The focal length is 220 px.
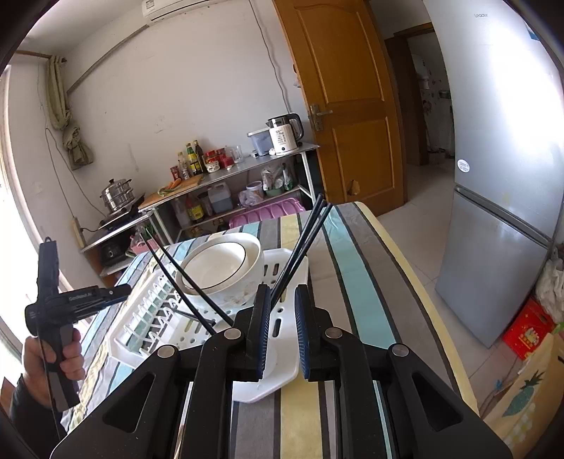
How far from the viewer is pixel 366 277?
333mm

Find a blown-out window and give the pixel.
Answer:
(8, 197)

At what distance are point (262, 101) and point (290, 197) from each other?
811 mm

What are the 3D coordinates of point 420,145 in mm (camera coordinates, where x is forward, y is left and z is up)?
(2388, -1967, 1278)

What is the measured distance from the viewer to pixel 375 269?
34.1cm

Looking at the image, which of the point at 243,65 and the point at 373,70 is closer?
the point at 373,70

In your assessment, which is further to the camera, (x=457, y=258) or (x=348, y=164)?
(x=348, y=164)

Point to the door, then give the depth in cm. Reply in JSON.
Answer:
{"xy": [347, 106], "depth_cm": 125.8}

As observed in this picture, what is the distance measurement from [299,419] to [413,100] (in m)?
3.308

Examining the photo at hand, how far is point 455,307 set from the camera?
76.5 cm

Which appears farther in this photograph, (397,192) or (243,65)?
(397,192)

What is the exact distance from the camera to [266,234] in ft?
1.731

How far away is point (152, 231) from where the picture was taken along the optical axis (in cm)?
127.5

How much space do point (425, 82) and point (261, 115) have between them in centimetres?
277.5

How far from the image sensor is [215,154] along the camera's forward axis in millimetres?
1507

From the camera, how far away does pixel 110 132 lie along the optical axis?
4.000ft

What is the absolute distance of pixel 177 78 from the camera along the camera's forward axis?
47.22 inches

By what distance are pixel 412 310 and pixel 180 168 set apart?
169.6 cm

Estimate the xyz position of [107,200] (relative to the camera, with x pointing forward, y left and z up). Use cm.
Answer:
(117.2, 123.6, 26.2)
